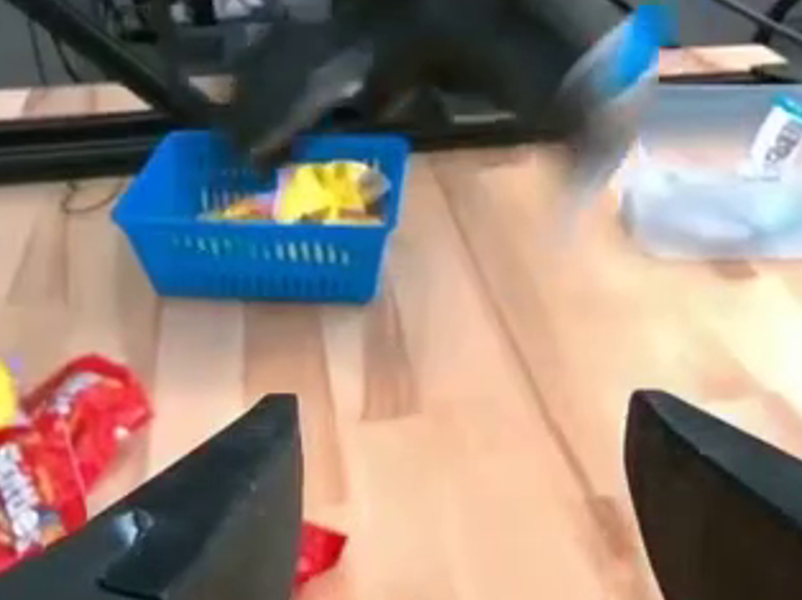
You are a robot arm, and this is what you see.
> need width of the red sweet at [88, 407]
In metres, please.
0.045 metres.
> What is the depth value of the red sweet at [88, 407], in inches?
15.0 inches.
